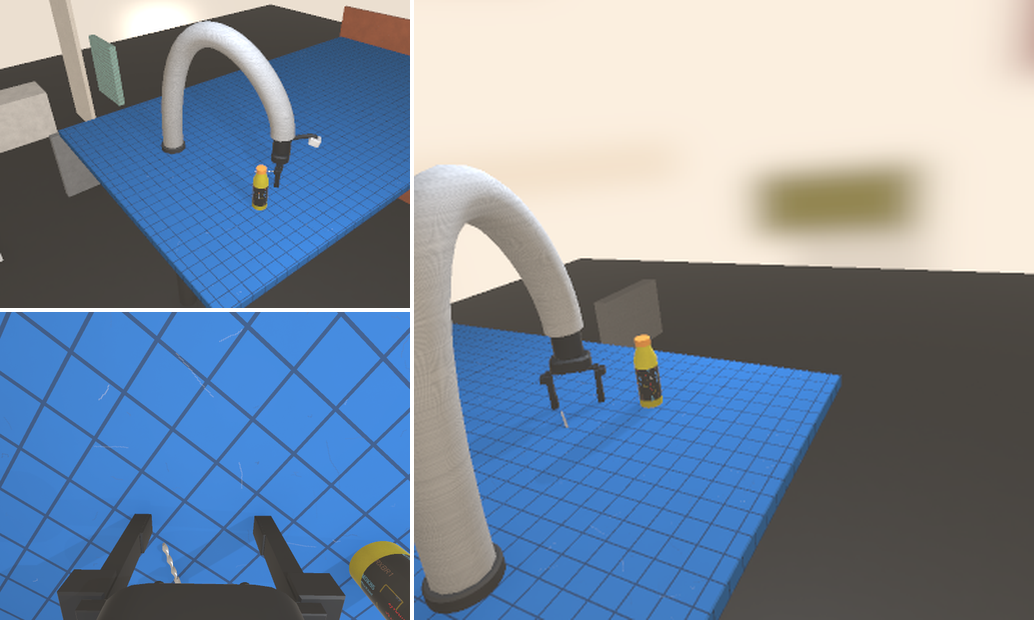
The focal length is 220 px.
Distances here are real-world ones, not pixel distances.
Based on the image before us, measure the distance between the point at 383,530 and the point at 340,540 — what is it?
0.033 meters

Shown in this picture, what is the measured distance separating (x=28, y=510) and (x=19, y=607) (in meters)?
0.106

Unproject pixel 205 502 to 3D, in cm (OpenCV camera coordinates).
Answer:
(0.0, 2.8, 16.6)

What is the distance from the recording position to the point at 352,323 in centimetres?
12.9

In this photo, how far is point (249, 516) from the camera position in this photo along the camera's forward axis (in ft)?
0.555

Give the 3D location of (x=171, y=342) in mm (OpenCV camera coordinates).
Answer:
(-21, -76, 133)

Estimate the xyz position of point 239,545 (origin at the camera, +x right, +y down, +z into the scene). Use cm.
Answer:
(2.8, 6.6, 17.7)

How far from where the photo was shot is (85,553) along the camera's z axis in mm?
181

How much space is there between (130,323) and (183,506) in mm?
126

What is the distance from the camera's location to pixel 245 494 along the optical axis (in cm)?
16.3

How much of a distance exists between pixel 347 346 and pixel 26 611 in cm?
33.7

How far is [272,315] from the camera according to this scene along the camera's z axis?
5.05 inches

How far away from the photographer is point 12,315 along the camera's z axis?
129 millimetres

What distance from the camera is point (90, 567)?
7.29 inches

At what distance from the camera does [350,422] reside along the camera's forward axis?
0.147m

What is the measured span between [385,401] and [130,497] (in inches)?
7.51

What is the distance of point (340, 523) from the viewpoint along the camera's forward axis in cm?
17.0
